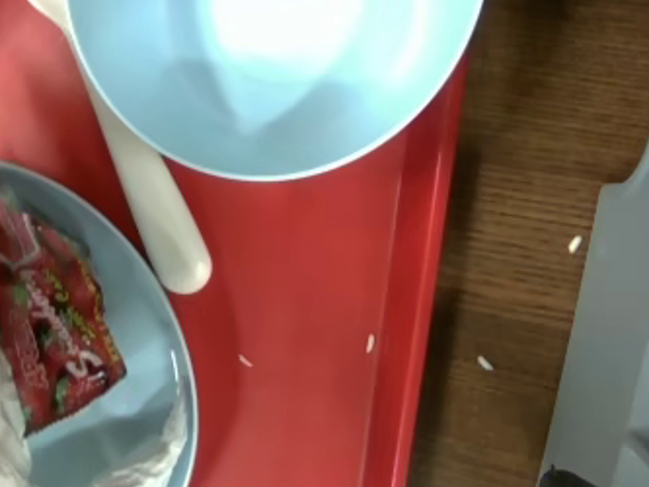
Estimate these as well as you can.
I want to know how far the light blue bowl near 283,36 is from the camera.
218 millimeters
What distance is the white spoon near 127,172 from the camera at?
224 millimeters
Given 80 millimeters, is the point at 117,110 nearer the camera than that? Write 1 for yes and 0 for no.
0
